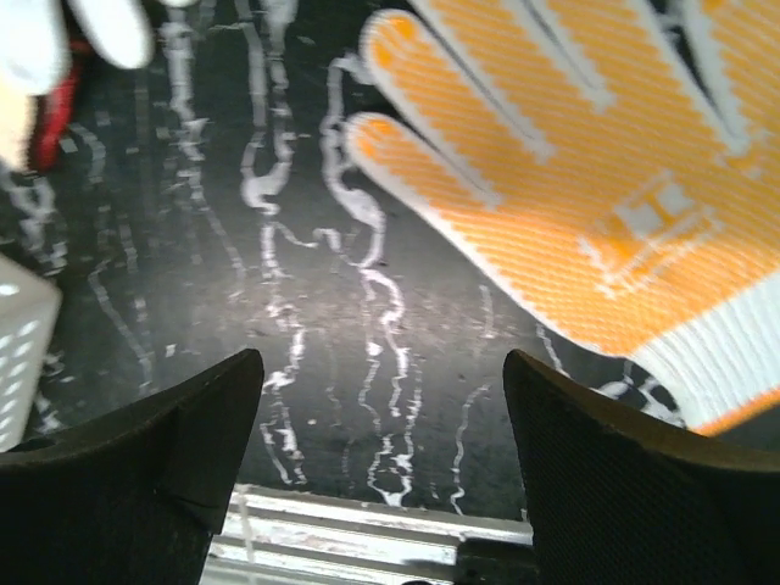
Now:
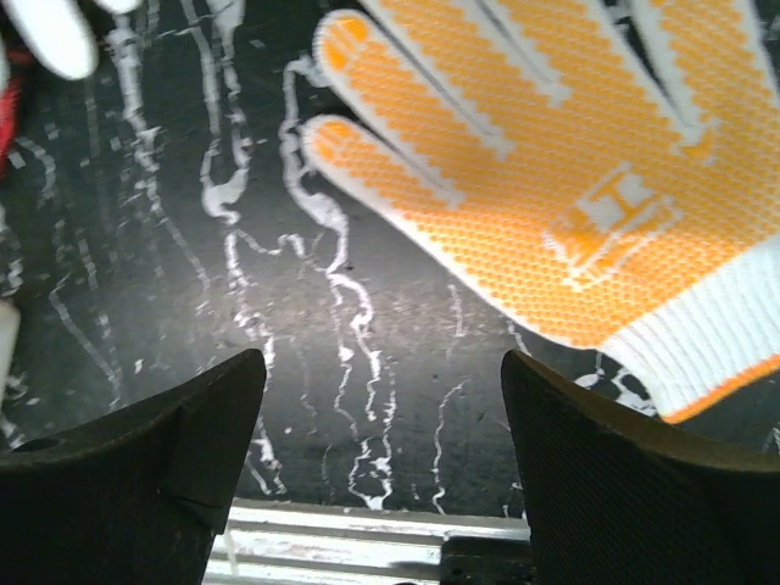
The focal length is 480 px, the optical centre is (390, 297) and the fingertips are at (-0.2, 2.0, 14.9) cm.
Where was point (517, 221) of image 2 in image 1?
[553, 225]
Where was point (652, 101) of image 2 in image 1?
[698, 111]
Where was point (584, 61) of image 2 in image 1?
[631, 68]
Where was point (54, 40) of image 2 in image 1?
[111, 31]
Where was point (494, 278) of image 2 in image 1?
[526, 281]
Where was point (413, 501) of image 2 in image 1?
[432, 500]
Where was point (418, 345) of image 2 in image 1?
[446, 344]
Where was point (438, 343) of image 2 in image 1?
[466, 343]
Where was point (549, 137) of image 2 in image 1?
[590, 142]
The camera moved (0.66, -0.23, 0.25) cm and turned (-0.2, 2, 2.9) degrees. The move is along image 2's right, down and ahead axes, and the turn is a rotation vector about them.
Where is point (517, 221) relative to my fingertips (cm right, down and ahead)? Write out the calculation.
In image 1: (553, 225)
Lens distortion: small
Without the rotation = (553, 225) rotated by (0.2, -2, -2.9) degrees = (531, 216)
Parallax in x = 531 - 517 = 14 px
Pixels from centre = 531 - 390 = 141 px
Depth = (focal length · move right - pixels from centre · move ahead) / parallax = (480 · 0.66 - 141 · 0.25) / 14 = (316.8 - 35.25) / 14 = 281.55 / 14 = 20.1 cm
Right of the camera = (x - centre x) · depth / focal length = (517 - 390) · 20.1 / 480 = 5.3 cm
Down from the camera = (y - centre y) · depth / focal length = (221 - 297) · 20.1 / 480 = -3.2 cm
Offset = (right, down, depth) - fingertips = (5.3, -3.2, 20.1) - (-0.2, 2.0, 14.9) = (5.5, -5.2, 5.2) cm
Between the fingers? no
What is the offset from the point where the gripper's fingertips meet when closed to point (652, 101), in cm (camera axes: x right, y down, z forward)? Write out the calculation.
In image 1: (698, 111)
Lens distortion: small
Without the rotation = (698, 111) rotated by (0.2, -2, -2.9) degrees = (666, 98)
Parallax in x = 666 - 652 = 14 px
Pixels from centre = 666 - 390 = 276 px
Depth = (focal length · move right - pixels from centre · move ahead) / parallax = (480 · 0.66 - 276 · 0.25) / 14 = (316.8 - 69) / 14 = 247.8 / 14 = 17.7 cm
Right of the camera ≈ 9.8 cm
Down from the camera ≈ -7.3 cm
Offset = (right, down, depth) - fingertips = (9.8, -7.3, 17.7) - (-0.2, 2.0, 14.9) = (10.0, -9.3, 2.8) cm
Between the fingers? no
